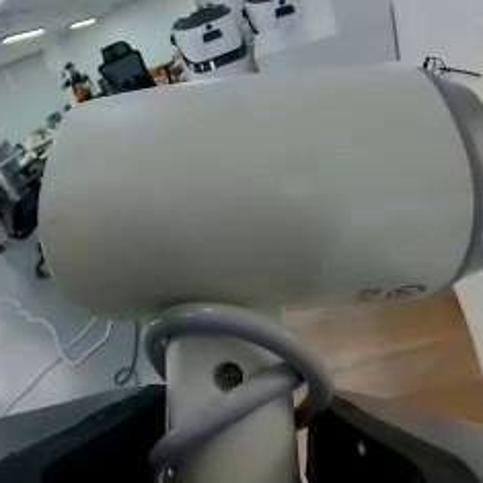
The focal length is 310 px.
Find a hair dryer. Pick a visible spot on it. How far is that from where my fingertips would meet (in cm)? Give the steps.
Where the fingertips would meet: pixel (210, 384), depth ~ 10.7 cm
Hair dryer: pixel (264, 198), depth ~ 7.0 cm
Ahead = object depth - fingertip depth = 7.0 - 10.7 = -3.7 cm
Right of the fingertips ~ 1.5 cm
Down from the fingertips ~ -6.2 cm
Distance = sqrt(ahead**2 + right**2 + down**2) = sqrt((-3.7)**2 + 1.5**2 + (-6.2)**2) = 7.4 cm
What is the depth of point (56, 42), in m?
4.116
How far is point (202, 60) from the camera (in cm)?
243.5
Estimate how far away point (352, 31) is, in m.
1.077
